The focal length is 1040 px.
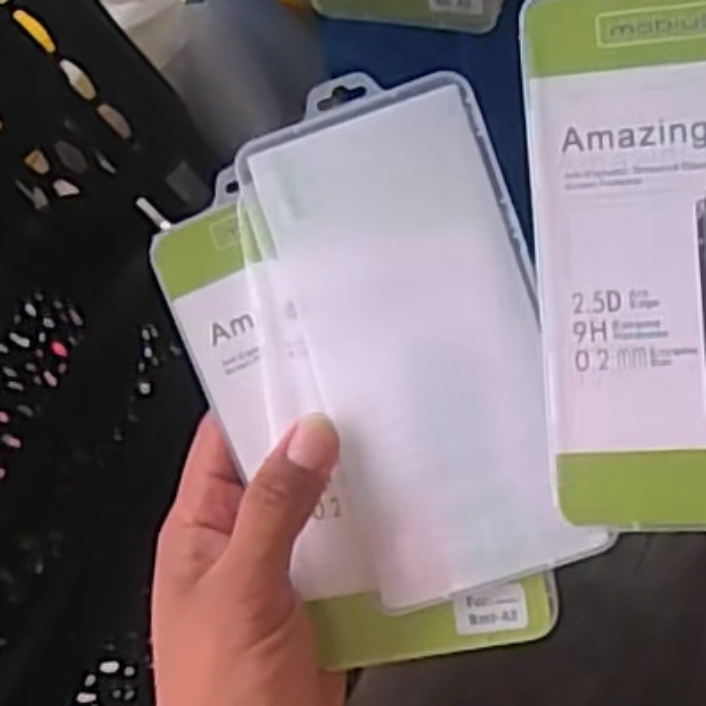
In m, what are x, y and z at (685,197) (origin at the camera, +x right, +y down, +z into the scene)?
(0.105, -0.049, 0.318)

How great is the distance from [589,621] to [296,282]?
1.090 m

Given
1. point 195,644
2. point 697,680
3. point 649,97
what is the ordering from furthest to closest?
point 697,680, point 195,644, point 649,97

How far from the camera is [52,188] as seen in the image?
2.133 ft

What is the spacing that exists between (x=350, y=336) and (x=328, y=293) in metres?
0.017

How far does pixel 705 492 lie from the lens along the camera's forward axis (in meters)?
0.332

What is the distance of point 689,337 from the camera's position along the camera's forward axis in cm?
32.5

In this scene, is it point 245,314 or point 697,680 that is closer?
point 245,314

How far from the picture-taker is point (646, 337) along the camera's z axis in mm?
329

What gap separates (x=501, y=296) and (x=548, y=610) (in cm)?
10.9

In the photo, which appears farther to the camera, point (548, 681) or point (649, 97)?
point (548, 681)

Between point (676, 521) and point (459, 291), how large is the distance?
10.8 cm

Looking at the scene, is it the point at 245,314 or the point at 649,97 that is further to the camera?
the point at 245,314

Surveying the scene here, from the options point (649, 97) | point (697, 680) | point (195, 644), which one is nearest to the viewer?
point (649, 97)

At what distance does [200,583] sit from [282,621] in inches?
1.28

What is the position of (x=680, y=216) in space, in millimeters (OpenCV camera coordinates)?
(103, -43, 320)

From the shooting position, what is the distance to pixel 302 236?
1.246 ft

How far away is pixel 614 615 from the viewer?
1.351 m

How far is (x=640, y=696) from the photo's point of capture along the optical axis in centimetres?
132.9

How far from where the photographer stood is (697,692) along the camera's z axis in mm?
1317

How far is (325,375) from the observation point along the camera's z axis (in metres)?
0.379

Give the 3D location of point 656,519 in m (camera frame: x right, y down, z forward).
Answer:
(0.100, 0.055, 0.338)

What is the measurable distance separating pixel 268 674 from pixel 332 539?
5.2 cm
